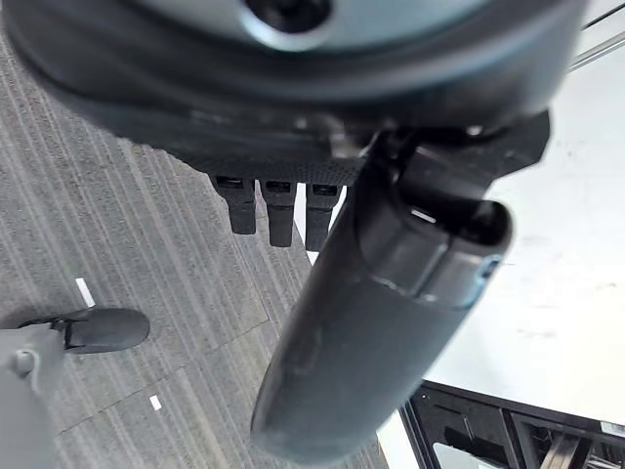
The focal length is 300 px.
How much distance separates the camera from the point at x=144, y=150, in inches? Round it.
I'd estimate 25 in.
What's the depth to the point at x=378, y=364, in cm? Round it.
It's roughly 7 cm from the lens.
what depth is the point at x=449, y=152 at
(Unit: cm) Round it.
Depth: 5 cm.
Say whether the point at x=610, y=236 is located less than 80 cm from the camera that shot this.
Yes.
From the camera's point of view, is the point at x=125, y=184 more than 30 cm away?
Yes.
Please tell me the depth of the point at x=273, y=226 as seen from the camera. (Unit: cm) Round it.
It's roughly 17 cm from the lens.
